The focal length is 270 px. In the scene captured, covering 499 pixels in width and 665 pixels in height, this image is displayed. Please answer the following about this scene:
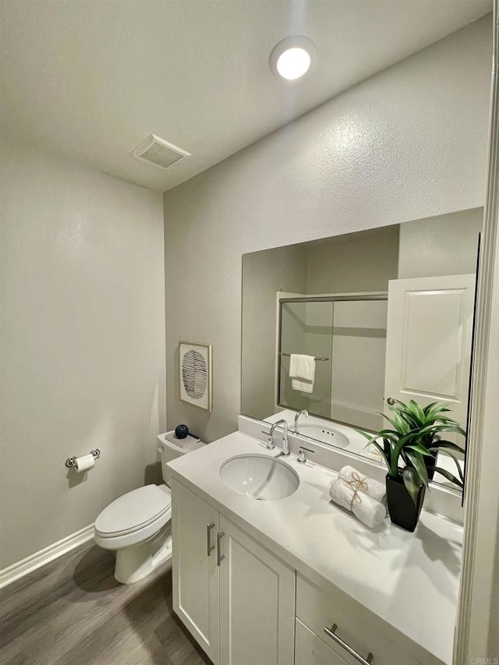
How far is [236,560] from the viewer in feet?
3.31

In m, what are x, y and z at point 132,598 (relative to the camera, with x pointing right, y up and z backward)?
(-0.63, -1.43, -1.48)

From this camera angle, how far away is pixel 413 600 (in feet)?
2.28

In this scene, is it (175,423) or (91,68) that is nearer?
(91,68)

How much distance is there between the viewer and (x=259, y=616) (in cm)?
94

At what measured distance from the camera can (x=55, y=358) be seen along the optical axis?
169 centimetres

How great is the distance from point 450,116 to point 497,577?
131 cm

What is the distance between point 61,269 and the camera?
66.1 inches

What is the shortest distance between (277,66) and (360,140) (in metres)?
0.44

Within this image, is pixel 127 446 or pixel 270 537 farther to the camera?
pixel 127 446

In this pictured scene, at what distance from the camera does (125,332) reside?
6.60 feet

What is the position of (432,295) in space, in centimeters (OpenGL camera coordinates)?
(71, 14, -106)

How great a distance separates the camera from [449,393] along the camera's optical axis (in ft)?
3.38

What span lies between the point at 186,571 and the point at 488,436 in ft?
4.55

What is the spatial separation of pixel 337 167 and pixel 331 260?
41cm

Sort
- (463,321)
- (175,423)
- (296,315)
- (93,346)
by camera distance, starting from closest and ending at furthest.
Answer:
(463,321) → (296,315) → (93,346) → (175,423)

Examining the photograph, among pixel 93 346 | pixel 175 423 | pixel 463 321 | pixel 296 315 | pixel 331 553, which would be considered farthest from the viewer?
pixel 175 423

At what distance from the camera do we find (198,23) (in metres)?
0.94

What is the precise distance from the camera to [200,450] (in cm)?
145

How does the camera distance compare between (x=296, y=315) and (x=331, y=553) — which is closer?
(x=331, y=553)

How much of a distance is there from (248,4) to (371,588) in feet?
5.81

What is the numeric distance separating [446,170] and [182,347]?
5.80ft

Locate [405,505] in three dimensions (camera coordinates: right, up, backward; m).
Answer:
(0.52, -0.57, -0.91)
